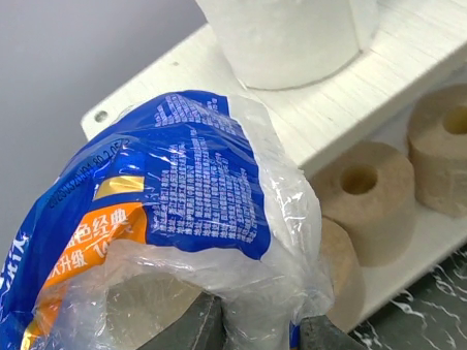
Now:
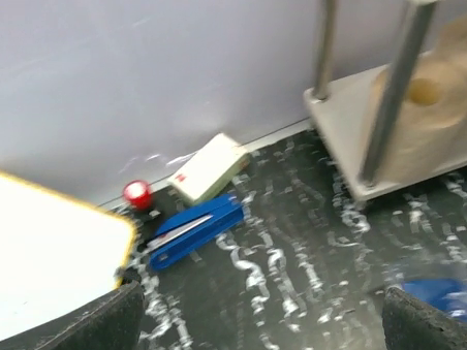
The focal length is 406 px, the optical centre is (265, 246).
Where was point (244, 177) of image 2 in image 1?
out of view
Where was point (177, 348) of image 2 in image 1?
out of view
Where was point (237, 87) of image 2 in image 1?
hidden
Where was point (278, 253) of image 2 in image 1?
out of view
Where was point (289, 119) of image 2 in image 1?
hidden
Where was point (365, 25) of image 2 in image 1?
hidden
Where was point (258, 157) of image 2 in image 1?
hidden
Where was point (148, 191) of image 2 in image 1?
out of view
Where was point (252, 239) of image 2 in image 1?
out of view
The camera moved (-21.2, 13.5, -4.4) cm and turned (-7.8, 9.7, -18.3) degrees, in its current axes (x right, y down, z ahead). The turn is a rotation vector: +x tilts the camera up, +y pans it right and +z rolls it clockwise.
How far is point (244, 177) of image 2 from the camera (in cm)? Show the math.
Match in image 1: out of view, so can't triangulate
Depth ~ 62.7 cm
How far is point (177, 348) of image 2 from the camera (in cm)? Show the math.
Match in image 1: out of view, so can't triangulate
Depth ~ 52.8 cm
